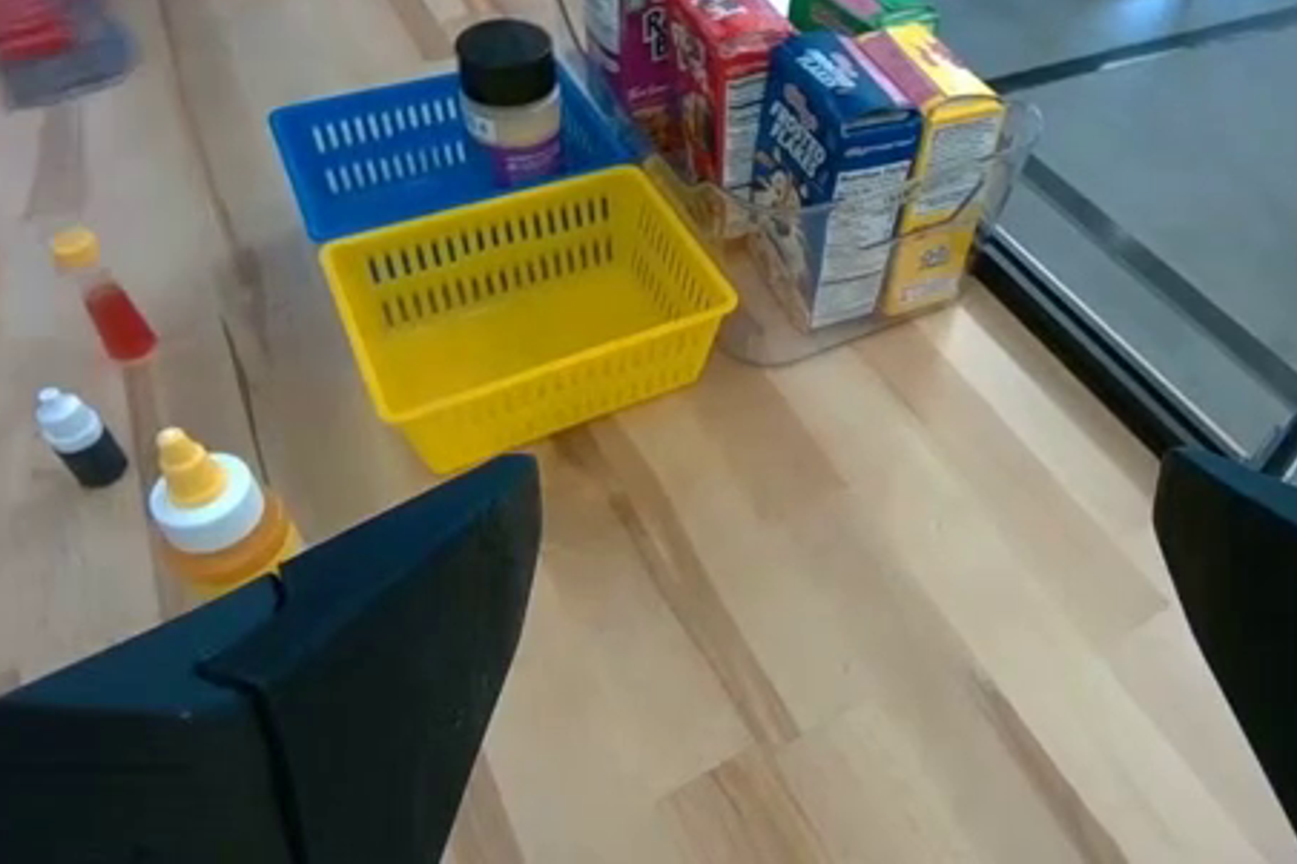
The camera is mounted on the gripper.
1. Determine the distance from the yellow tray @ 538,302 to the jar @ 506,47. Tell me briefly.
The estimated distance from the jar @ 506,47 to the yellow tray @ 538,302 is 4.8 inches.
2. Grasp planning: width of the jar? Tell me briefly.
In reality, the jar is 1.6 inches wide.
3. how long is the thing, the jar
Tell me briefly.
The longest measurement of the jar is around 2.9 inches.
